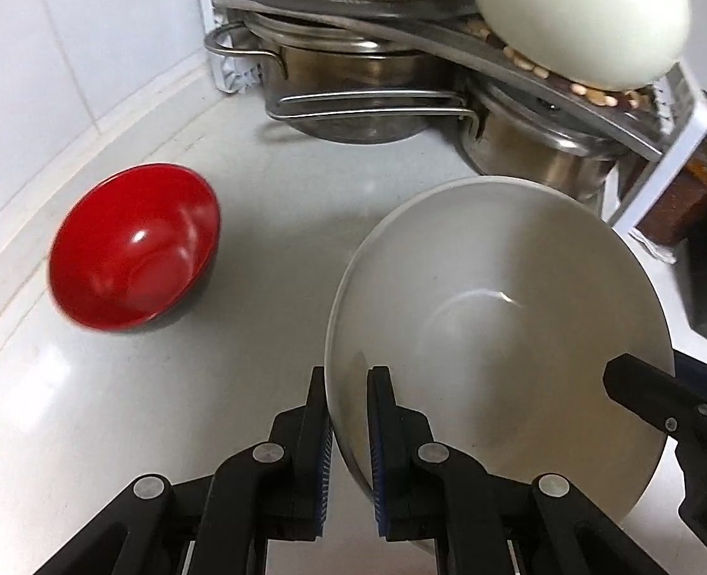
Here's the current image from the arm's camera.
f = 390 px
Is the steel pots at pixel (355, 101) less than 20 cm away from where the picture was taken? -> No
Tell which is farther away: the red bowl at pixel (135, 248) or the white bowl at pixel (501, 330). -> The red bowl is further away.
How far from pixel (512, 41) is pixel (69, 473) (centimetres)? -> That's roughly 40.1 cm.
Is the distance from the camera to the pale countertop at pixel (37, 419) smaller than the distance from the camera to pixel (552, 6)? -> No
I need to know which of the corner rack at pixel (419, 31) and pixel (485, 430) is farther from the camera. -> Farther: the corner rack at pixel (419, 31)
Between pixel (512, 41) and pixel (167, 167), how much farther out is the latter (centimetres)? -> About 3.9 cm further away.
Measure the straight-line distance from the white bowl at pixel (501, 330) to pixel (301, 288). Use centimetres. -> roughly 14.5 cm
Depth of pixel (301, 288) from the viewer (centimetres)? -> Pixel (301, 288) sits about 26.5 cm away.
